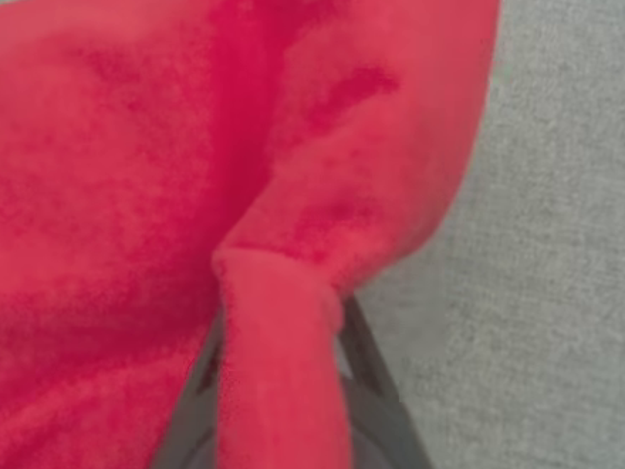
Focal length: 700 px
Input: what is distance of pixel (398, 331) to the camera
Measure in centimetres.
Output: Roughly 14.3 cm.
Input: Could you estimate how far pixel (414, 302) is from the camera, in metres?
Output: Roughly 0.147 m.
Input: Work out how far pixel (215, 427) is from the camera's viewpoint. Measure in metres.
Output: Roughly 0.076 m.
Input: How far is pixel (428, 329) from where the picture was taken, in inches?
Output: Roughly 5.7 in.
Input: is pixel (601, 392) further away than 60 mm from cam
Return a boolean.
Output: True
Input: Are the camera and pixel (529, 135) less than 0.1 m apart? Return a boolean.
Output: False
